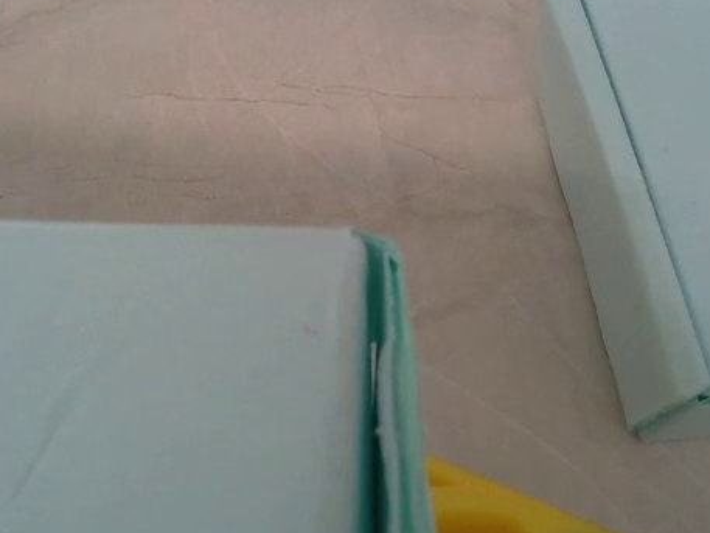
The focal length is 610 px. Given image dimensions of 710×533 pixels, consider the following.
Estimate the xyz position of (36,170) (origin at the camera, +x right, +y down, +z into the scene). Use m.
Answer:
(-0.105, -0.032, 0.199)

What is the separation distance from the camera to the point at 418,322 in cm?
16.1

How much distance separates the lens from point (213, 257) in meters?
0.070

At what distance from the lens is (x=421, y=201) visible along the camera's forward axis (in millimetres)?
175

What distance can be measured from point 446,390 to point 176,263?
0.100m

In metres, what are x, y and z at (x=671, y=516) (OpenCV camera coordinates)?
(0.071, 0.056, 0.136)

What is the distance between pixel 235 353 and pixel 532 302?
0.374ft

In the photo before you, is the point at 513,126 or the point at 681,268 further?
the point at 513,126

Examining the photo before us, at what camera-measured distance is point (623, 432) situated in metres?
0.145

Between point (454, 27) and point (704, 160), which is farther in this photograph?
point (454, 27)

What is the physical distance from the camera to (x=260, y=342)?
0.203ft

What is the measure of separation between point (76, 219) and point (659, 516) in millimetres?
178

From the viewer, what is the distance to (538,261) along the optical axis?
16.3cm

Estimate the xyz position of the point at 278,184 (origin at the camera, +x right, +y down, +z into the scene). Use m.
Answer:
(-0.023, -0.025, 0.184)

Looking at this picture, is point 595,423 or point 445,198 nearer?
point 595,423

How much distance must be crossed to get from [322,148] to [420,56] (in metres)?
0.045

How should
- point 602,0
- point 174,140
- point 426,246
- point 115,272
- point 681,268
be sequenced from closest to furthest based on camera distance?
point 115,272, point 681,268, point 602,0, point 426,246, point 174,140

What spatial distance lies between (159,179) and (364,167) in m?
0.065

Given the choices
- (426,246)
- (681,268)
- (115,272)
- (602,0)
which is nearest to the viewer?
(115,272)

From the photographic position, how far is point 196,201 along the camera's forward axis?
18.6 centimetres

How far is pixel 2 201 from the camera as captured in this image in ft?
0.643

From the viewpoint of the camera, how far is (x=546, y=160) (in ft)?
0.571

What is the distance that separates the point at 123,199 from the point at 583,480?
0.497ft
